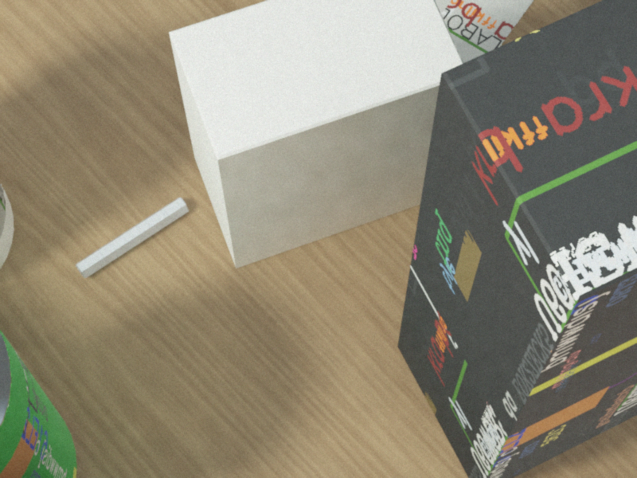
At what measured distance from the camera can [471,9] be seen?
57.6 centimetres

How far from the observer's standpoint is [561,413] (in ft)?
1.413

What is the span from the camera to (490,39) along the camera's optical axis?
0.571 m

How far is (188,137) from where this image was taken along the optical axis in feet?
1.827

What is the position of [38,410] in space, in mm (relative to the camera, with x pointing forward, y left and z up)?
(438, 86, -53)

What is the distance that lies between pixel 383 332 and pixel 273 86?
11.8 cm

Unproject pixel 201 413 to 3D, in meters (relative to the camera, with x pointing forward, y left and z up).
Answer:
(0.517, 0.042, -0.064)

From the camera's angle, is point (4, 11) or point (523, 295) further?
point (4, 11)

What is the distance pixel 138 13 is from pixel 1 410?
0.230 meters

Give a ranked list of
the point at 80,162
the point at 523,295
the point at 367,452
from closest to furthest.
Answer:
1. the point at 523,295
2. the point at 367,452
3. the point at 80,162

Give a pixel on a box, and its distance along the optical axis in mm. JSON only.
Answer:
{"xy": [311, 114], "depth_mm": 449}

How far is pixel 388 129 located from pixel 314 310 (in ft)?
0.296

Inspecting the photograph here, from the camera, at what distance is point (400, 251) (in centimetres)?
53.9

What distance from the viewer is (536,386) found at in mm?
371

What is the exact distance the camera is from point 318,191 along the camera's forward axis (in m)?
0.497

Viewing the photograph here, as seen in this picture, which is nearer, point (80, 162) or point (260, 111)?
point (260, 111)

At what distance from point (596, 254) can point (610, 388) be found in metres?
0.133

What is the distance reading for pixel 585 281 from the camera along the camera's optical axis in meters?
0.306
